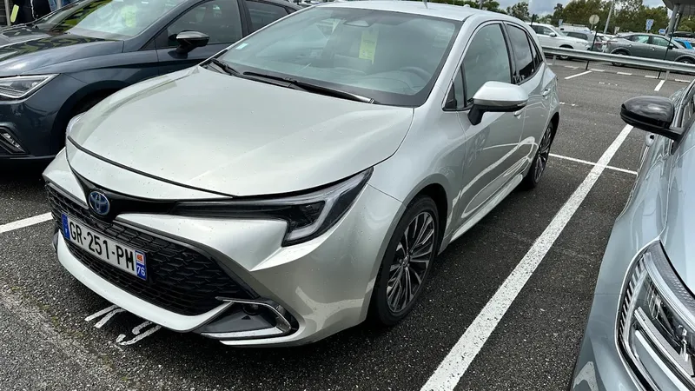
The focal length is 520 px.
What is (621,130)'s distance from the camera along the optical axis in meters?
7.58

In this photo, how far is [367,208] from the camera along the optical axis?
199 centimetres

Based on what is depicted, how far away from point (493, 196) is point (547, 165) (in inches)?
94.1

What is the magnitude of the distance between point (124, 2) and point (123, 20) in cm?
36

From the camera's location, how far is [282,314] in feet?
6.32

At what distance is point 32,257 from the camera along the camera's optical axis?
286cm

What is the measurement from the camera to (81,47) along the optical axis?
382 cm

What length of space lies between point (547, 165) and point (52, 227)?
4.63 meters

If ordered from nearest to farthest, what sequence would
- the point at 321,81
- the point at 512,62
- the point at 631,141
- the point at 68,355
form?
1. the point at 68,355
2. the point at 321,81
3. the point at 512,62
4. the point at 631,141

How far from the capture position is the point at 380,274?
216 centimetres

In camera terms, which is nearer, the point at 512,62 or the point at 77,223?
the point at 77,223

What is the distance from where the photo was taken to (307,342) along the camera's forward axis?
78.9 inches

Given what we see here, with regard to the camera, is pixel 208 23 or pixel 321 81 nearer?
pixel 321 81

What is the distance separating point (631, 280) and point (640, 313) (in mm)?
129

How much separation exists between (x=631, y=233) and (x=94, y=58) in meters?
3.66

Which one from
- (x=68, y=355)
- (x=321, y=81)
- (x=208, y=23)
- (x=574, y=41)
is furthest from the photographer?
(x=574, y=41)

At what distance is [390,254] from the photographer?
2.18 m

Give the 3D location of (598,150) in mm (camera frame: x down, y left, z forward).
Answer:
(-548, -3071, 6324)

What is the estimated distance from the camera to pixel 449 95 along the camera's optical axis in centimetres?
268

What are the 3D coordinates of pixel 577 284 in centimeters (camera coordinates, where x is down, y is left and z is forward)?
(55, -141, 316)

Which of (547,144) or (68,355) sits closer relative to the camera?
(68,355)

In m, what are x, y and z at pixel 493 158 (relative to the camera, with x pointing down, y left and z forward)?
(-0.23, -0.89, 3.15)

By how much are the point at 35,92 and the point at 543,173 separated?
4313 mm
